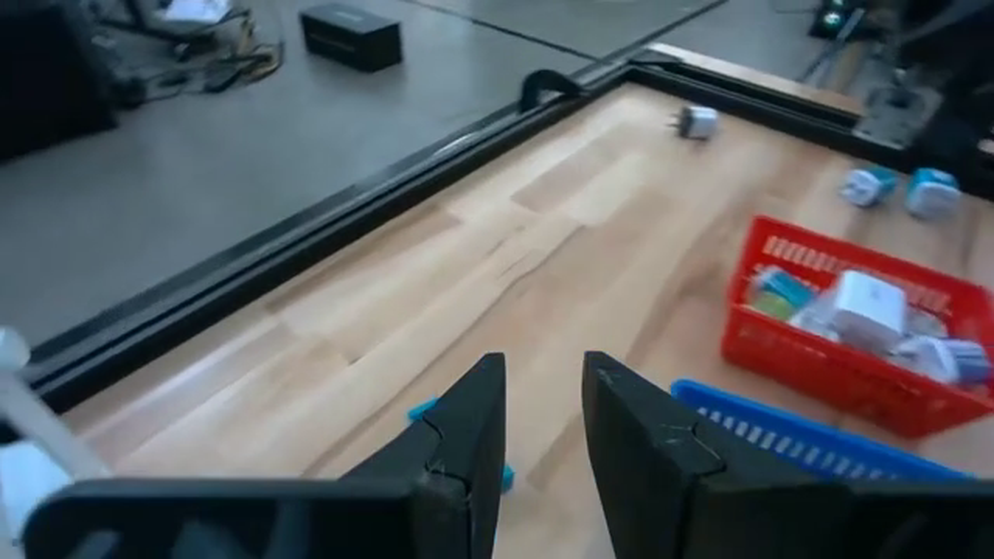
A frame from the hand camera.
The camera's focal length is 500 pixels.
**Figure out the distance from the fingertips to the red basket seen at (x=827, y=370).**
27.2 cm

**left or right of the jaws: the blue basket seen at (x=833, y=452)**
Right

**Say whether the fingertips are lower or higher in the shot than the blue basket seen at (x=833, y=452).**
Higher

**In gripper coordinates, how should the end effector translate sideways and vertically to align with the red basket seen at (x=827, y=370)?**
18.8 cm right; 9.7 cm down

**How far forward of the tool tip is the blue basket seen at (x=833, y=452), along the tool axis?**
10.7 cm

